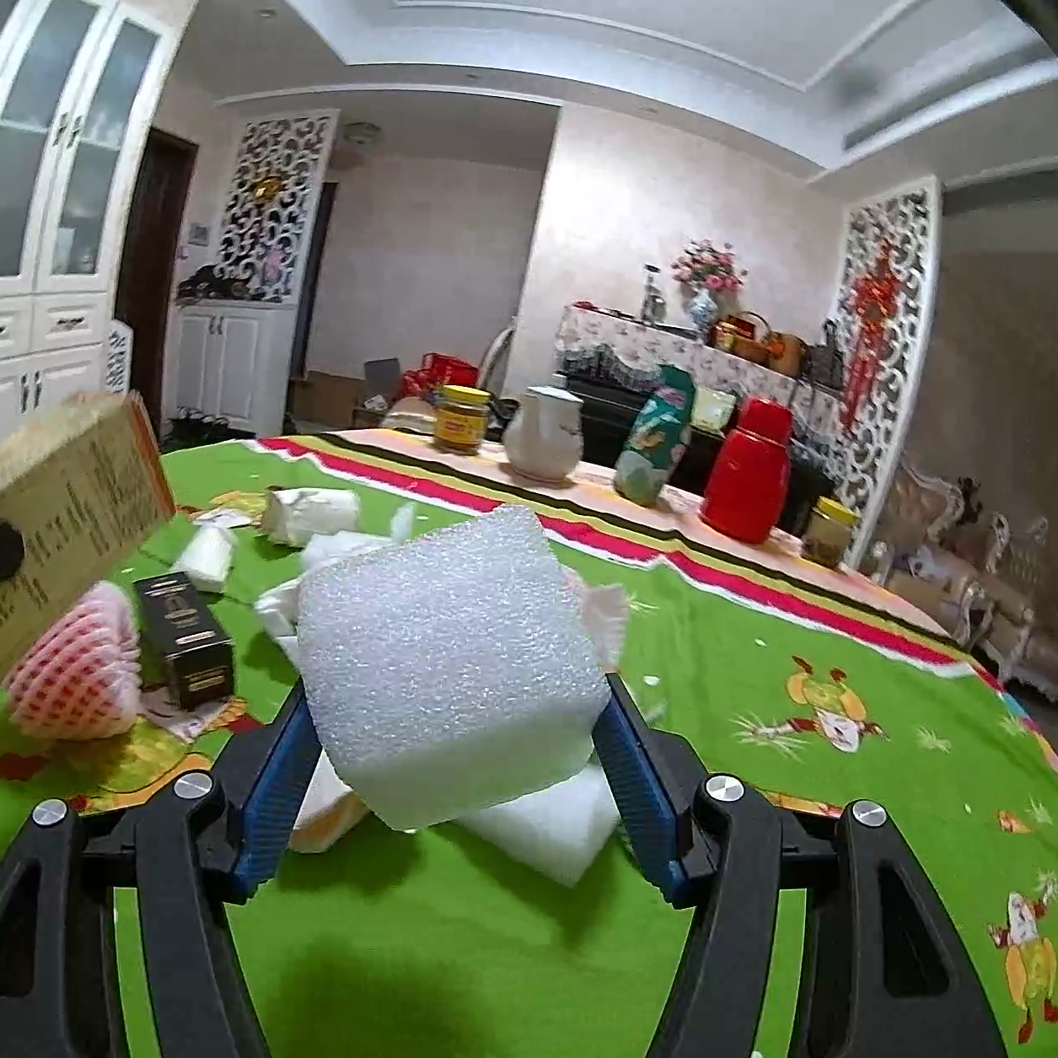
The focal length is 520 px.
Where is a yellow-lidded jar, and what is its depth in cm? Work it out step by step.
Position in the image: (462, 418)
Opposite edges: (435, 417), (488, 420)
Size in the image = √((488 − 435)² + (420 − 417)²) = 53 px
True size ≈ 9.0 cm
Distance = focal length × true size ÷ size in the image = 520 × 9.0 ÷ 53 = 88.3 cm
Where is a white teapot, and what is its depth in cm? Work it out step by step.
Position in the image: (545, 443)
Opposite edges: (506, 429), (583, 442)
Size in the image = √((583 − 506)² + (442 − 429)²) = 78 px
True size ≈ 12.4 cm
Distance = focal length × true size ÷ size in the image = 520 × 12.4 ÷ 78 = 82.7 cm
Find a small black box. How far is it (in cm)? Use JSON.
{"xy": [186, 637], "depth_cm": 24.8}
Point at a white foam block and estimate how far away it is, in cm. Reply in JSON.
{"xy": [448, 667], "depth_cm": 10.1}
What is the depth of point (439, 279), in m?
3.599
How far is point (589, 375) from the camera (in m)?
2.335
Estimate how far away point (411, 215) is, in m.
3.426
